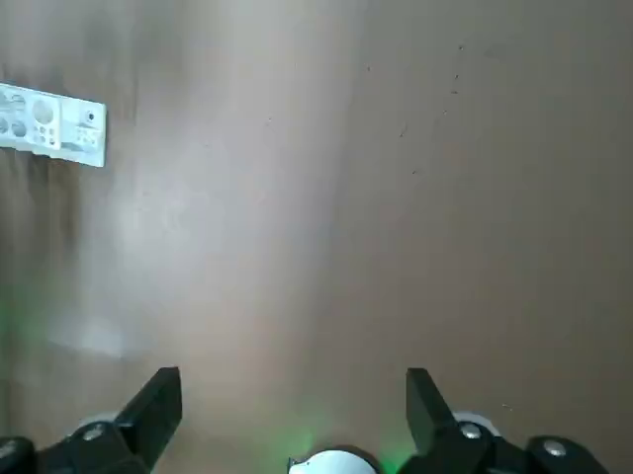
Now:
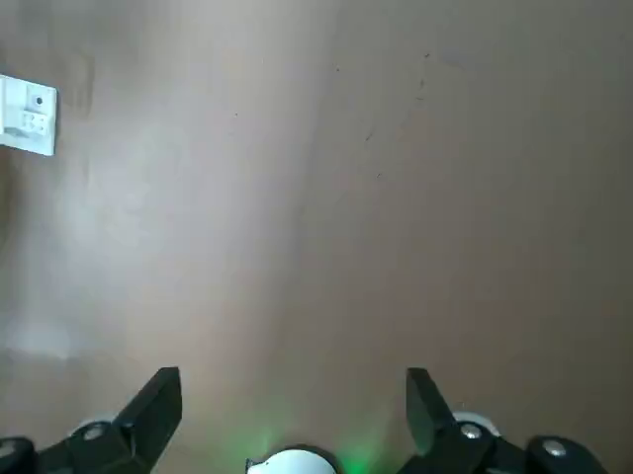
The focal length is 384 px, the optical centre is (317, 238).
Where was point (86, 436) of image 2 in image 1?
on the gripper
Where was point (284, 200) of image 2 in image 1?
[318, 202]
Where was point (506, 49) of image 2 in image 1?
[546, 36]
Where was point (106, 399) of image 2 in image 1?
hidden
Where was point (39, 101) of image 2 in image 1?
[91, 117]
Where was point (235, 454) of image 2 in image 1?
[278, 453]
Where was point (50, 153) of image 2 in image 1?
[101, 165]
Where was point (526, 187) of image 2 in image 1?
[572, 180]
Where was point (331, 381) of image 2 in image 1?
[369, 382]
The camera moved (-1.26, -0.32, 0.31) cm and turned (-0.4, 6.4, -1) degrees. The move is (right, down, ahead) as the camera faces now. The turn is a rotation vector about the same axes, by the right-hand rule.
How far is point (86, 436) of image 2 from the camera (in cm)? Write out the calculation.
Match in image 1: it moves with the camera, so can't triangulate
Depth by eye ~ 9.4 cm
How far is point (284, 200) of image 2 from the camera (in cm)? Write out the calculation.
Match in image 1: (318, 202)
Lens distortion: small
Corrected for the turn = (318, 202) rotated by (0.4, -6.4, 1) degrees = (276, 199)
Disparity in x = 276 - 284 = -8 px, too small to triangulate
Depth by eye ~ 57.8 cm
